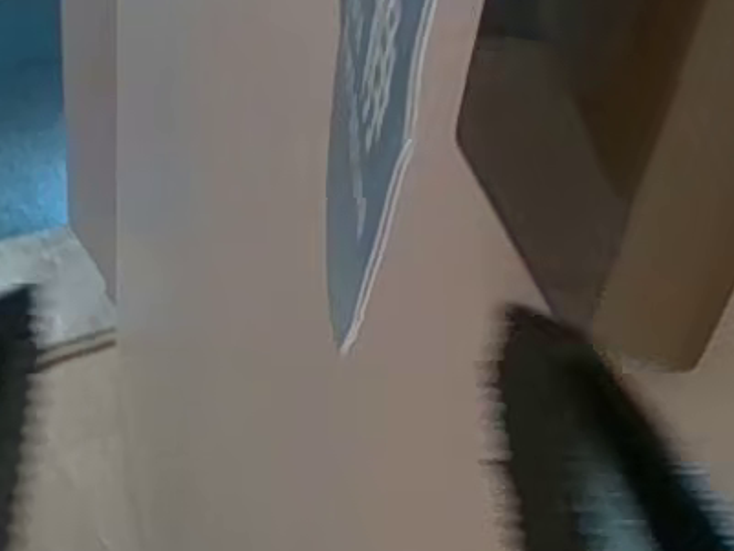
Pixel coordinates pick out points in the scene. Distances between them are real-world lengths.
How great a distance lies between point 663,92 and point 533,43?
39 millimetres

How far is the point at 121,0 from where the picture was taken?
102.0 cm

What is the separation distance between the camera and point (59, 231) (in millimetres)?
1576

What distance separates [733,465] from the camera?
0.658 feet

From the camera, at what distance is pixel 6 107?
1824mm

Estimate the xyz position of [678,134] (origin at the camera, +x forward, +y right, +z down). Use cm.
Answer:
(17.9, 4.2, -1.9)

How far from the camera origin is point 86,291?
1.479 metres

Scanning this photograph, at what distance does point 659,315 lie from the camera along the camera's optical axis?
199 mm

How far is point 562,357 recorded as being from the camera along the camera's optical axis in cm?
11.1

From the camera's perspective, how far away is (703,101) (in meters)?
0.175

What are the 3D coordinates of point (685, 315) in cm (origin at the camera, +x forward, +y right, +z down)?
(19.9, 4.9, 0.7)

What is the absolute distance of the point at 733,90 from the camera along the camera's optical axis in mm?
175

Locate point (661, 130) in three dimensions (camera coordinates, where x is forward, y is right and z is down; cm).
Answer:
(17.9, 4.0, -2.0)
